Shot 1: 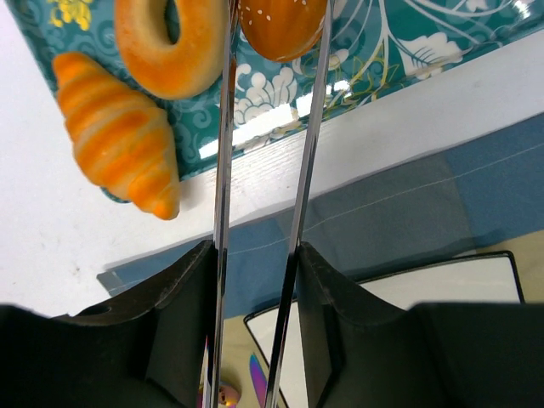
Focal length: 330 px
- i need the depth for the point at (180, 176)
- roughly 28.8 centimetres
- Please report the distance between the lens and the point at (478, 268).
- roughly 24.1 centimetres
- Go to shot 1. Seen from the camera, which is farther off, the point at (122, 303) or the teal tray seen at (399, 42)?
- the teal tray seen at (399, 42)
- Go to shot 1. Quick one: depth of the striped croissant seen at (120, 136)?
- roughly 23.4 centimetres
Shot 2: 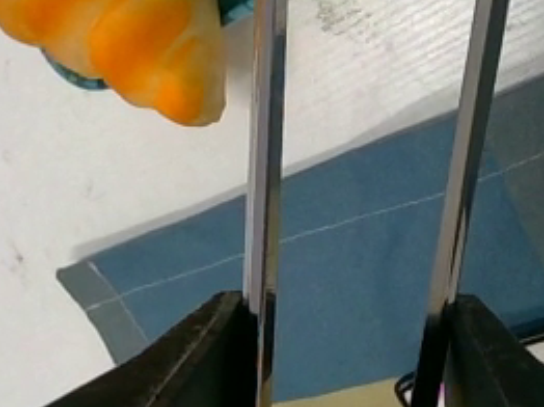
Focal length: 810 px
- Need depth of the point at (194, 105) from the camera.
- roughly 25.4 centimetres
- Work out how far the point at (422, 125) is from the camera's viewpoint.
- roughly 25.3 centimetres
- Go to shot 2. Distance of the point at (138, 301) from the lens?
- roughly 34.3 centimetres
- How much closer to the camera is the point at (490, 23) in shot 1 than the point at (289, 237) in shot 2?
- 8.0 centimetres
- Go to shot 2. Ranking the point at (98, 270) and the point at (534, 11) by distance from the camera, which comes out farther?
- the point at (98, 270)
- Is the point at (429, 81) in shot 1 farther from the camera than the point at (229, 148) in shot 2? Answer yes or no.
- no
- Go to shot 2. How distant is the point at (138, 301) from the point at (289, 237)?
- roughly 8.3 centimetres
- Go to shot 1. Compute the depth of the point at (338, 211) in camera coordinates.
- roughly 26.8 centimetres
